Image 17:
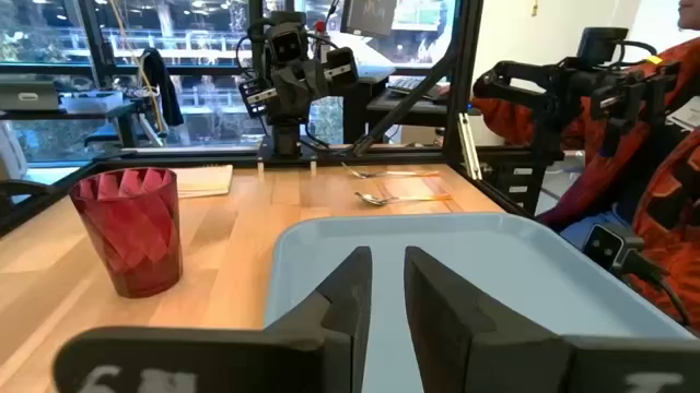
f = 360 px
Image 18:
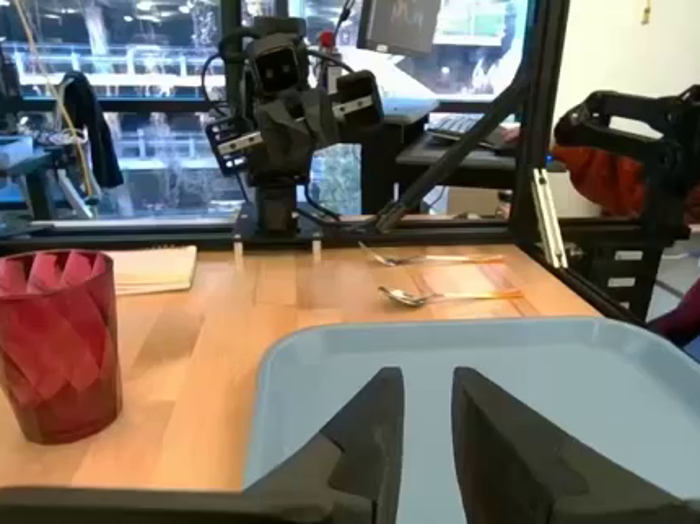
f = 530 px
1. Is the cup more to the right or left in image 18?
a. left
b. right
a. left
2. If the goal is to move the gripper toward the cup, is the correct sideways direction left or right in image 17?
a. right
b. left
b. left
